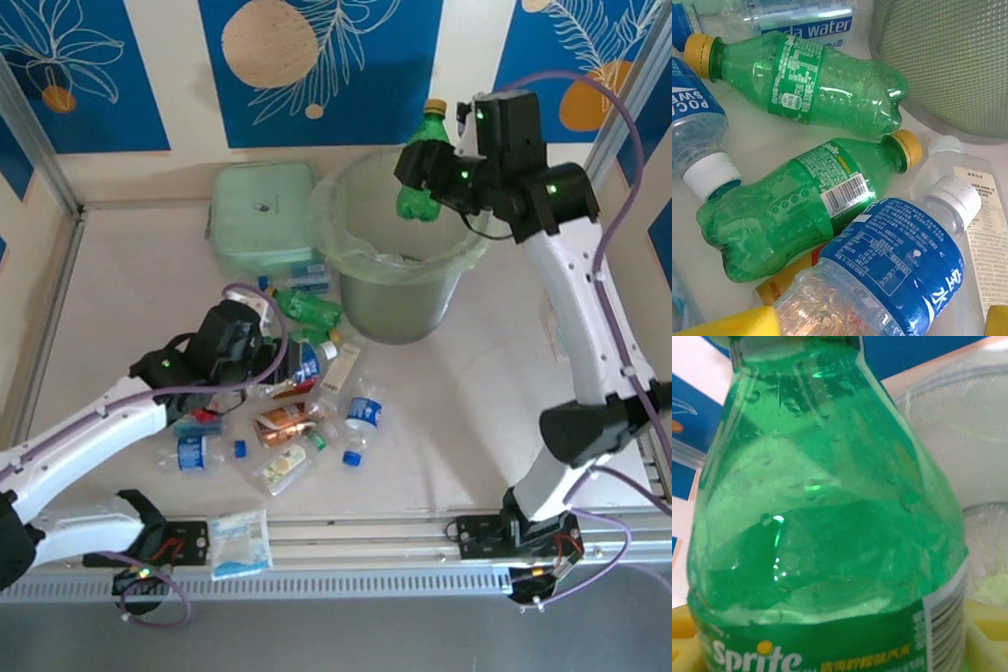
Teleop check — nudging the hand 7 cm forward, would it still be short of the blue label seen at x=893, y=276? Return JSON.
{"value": false}
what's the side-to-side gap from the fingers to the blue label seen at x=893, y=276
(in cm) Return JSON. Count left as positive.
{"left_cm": -0.5}
